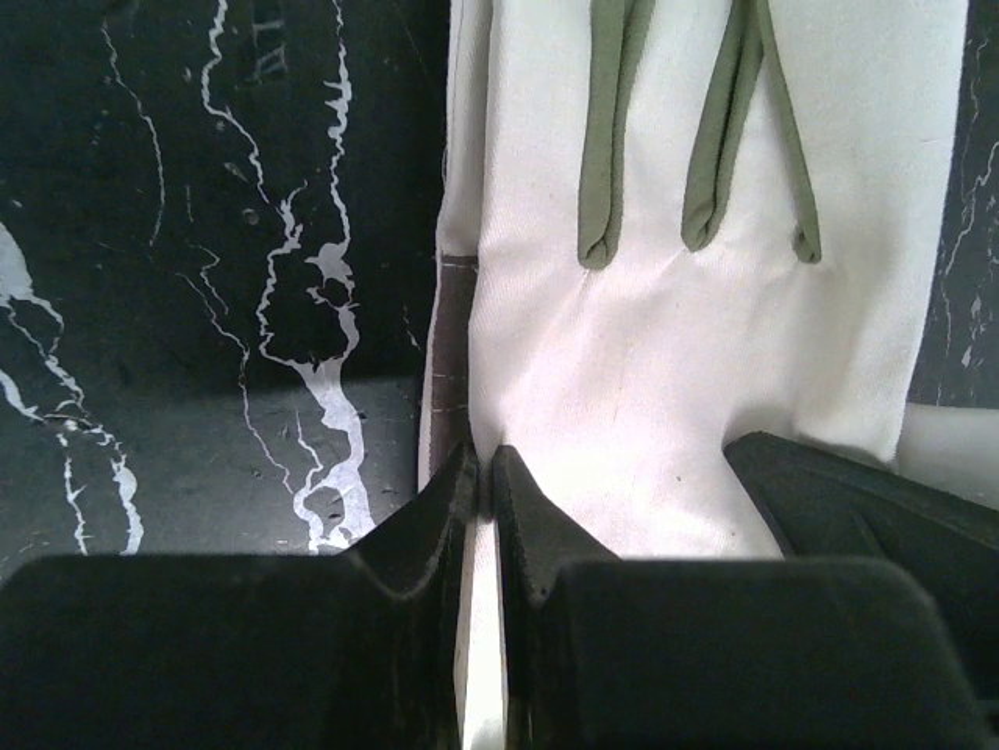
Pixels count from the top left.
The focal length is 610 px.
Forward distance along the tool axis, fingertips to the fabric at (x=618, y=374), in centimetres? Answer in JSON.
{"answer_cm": 2.5}
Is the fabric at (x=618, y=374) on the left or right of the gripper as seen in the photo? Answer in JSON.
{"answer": "right"}
